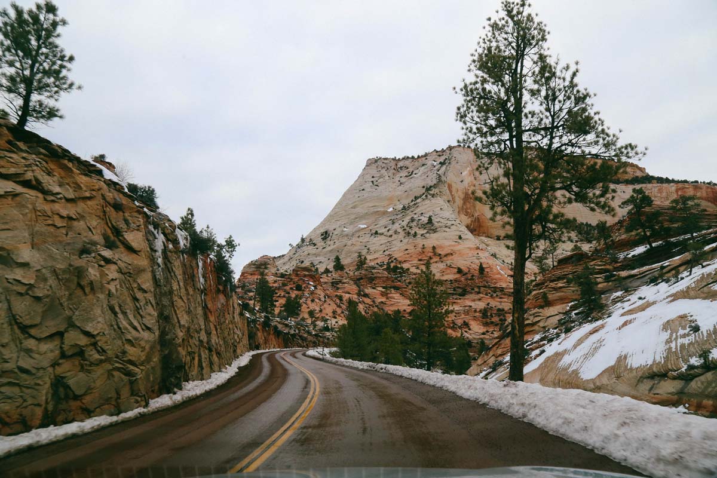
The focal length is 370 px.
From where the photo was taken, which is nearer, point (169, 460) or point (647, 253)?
point (169, 460)

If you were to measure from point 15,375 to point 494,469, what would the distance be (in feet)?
28.2

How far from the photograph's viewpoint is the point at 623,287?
2581 cm

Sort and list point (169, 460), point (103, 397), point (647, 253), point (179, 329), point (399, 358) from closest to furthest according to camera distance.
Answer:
1. point (169, 460)
2. point (103, 397)
3. point (179, 329)
4. point (647, 253)
5. point (399, 358)

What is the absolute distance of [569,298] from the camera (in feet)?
99.7

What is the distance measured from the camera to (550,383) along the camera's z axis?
1659cm

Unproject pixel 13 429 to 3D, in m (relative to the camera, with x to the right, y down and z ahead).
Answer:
(-6.33, 3.49, 6.86)

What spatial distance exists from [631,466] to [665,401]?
8.30 m

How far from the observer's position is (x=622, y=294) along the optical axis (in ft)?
79.6

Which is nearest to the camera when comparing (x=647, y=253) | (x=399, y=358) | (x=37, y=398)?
(x=37, y=398)

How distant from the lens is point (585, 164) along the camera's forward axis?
1282cm

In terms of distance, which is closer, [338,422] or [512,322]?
[338,422]

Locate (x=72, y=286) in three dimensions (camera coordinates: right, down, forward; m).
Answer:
(-6.79, 1.13, 8.88)

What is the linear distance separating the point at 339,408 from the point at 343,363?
2438 centimetres

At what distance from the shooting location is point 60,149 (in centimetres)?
1008

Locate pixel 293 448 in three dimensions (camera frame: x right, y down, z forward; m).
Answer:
(-1.06, 3.42, 6.11)

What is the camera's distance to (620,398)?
5871mm

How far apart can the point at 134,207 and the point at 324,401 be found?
887cm

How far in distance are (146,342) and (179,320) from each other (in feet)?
12.9

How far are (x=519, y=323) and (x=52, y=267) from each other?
13.3 metres

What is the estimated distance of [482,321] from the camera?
71.2m

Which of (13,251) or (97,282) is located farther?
(97,282)

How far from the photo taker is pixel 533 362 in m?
21.2
